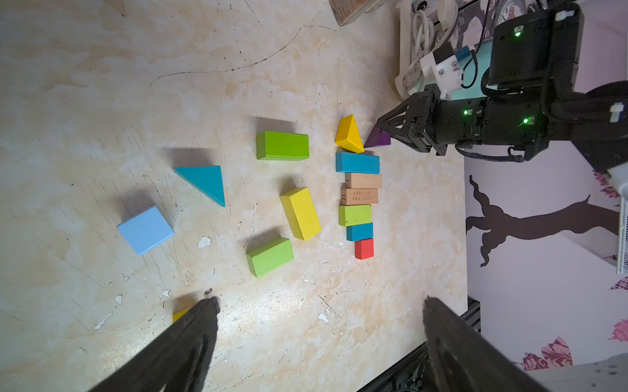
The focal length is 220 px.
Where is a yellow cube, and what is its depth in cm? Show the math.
Pixel: (297, 202)
Edges: (292, 189), (310, 238)
Size in the image = sqrt((310 - 292)^2 + (238 - 189)^2) = 52 px
Real size ≈ 6.3 cm
Depth = focal length * real size / size in the image = 220 * 6.3 / 52 = 26.7 cm
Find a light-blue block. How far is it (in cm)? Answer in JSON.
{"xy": [147, 229], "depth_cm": 18.8}
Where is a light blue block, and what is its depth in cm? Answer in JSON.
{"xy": [352, 162], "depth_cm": 35.1}
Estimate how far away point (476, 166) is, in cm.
67.1
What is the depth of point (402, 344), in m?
0.439
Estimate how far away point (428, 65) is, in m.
0.324
